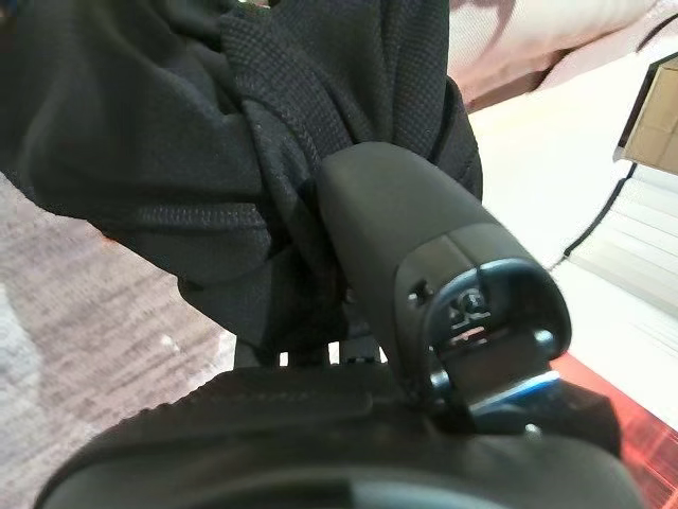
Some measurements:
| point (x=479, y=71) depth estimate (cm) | 58.2 |
